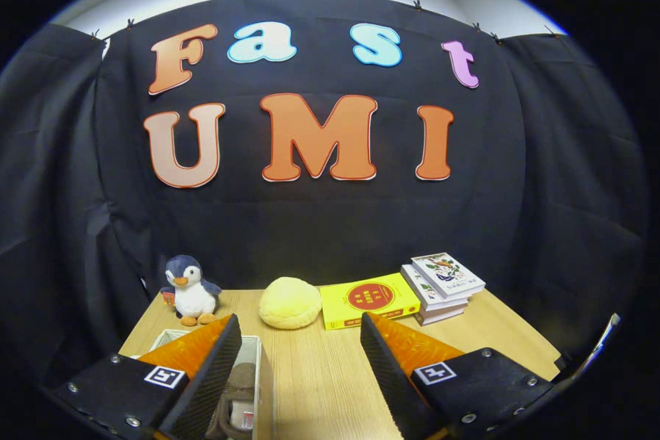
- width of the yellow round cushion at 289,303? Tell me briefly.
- The yellow round cushion at 289,303 is roughly 15.9cm across.
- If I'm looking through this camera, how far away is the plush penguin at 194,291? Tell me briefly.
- The range from the camera to the plush penguin at 194,291 is 58.1cm.
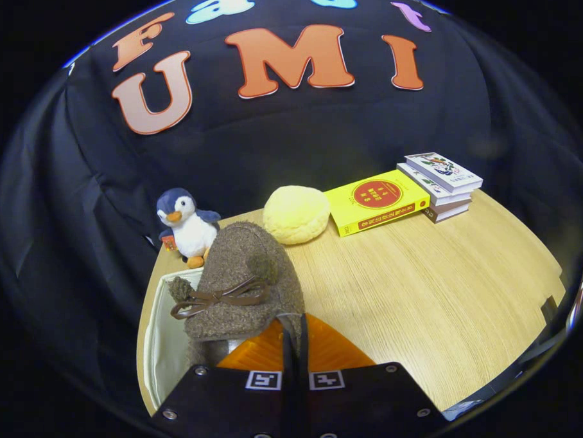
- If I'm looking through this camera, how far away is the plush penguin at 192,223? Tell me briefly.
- The range from the camera to the plush penguin at 192,223 is 47.9cm.
